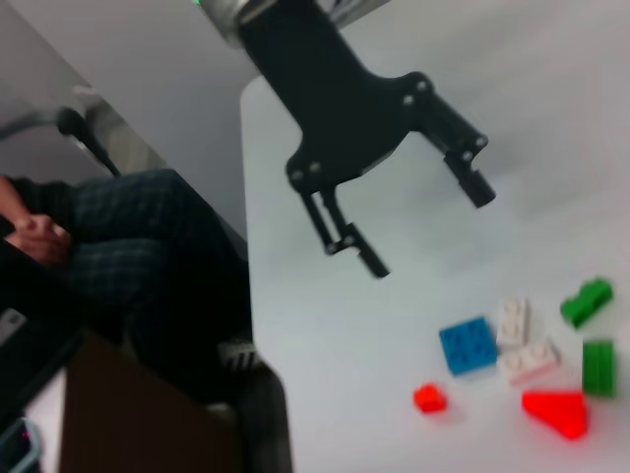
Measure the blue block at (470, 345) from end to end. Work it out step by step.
True size: about 3.3 cm
Edges: (444, 355), (494, 338)
Apparent size = sqrt((494 - 444)^2 + (355 - 338)^2) = 53 px
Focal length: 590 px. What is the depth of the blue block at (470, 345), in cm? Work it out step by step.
Depth = focal length * true size / apparent size = 590 * 3.3 / 53 = 36.7 cm
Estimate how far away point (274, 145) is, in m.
0.628
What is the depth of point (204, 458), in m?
1.104
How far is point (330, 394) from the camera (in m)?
0.418
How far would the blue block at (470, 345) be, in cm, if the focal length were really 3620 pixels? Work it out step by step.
Depth = focal length * true size / apparent size = 3620 * 3.3 / 53 = 225.4 cm
